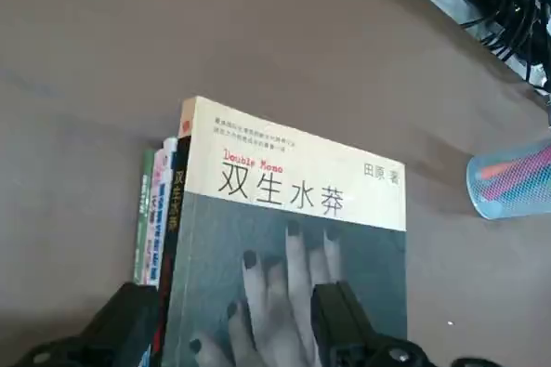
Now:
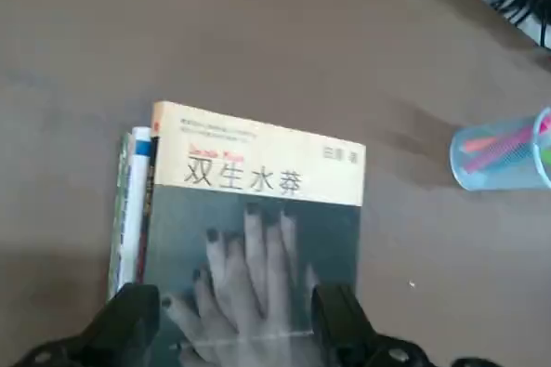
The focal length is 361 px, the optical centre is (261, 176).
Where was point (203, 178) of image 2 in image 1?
[238, 189]
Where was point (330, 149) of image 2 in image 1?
[370, 165]
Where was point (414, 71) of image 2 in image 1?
[424, 98]
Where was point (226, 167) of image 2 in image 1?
[263, 178]
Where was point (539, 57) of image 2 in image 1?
[526, 90]
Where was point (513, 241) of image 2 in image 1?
[535, 274]
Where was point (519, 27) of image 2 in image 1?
[507, 63]
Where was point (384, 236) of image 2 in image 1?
[415, 269]
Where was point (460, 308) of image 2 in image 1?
[498, 352]
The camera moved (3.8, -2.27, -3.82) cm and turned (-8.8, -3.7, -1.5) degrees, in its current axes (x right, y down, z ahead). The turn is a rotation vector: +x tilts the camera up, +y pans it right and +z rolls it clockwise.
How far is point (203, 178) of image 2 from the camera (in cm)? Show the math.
Match in image 1: (238, 189)
Lens distortion: small
With the camera's turn undone = (238, 189) rotated by (8.8, 3.7, 1.5) degrees = (262, 133)
Shift in x = 262 - 203 = 59 px
Pixels from centre = 262 - 261 = 1 px
Depth = (focal length * move right - pixels from centre * move ahead) / shift = (361 * 3.8 - 1 * (-3.82)) / 59 = (1371.8 - (-3.82)) / 59 = 1375.62 / 59 = 23.3 cm
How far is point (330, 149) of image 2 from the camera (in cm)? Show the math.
Match in image 1: (370, 165)
Lens distortion: small
With the camera's turn undone = (370, 165) rotated by (8.8, 3.7, 1.5) degrees = (399, 111)
Shift in x = 399 - 330 = 69 px
Pixels from centre = 399 - 261 = 138 px
Depth = (focal length * move right - pixels from centre * move ahead) / shift = (361 * 3.8 - 138 * (-3.82)) / 69 = (1371.8 - (-527.16)) / 69 = 1898.96 / 69 = 27.5 cm
